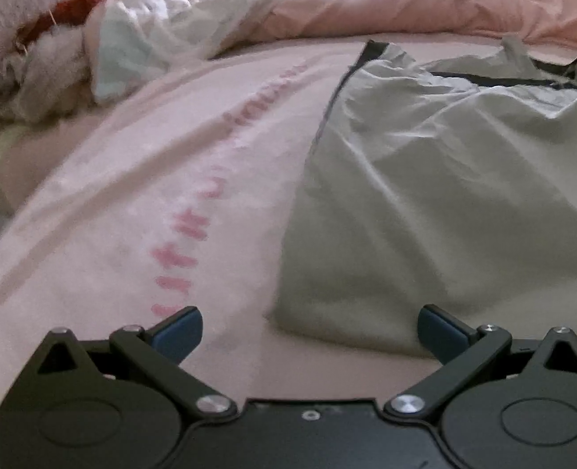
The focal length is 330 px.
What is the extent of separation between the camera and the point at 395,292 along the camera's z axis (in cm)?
13.6

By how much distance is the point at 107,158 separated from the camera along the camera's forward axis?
32.8 cm

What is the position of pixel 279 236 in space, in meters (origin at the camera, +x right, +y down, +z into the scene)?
(-0.005, 0.001, 0.197)

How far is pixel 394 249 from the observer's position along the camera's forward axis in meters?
0.14

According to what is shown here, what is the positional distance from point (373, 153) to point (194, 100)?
292 millimetres

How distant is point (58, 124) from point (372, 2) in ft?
2.29

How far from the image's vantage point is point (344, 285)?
143 millimetres

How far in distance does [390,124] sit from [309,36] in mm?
543

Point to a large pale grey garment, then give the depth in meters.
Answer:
(460, 205), 0.150 meters

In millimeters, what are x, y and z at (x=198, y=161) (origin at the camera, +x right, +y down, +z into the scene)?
(-79, -63, 276)

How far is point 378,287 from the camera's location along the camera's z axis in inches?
5.44

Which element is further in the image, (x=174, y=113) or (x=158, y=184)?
(x=174, y=113)

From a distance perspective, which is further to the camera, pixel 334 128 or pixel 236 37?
pixel 236 37

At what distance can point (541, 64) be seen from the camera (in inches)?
11.98

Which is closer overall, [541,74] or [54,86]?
[541,74]

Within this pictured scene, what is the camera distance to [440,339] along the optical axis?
10.6 cm

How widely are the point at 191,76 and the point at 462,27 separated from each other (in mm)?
593

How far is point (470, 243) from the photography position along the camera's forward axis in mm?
138
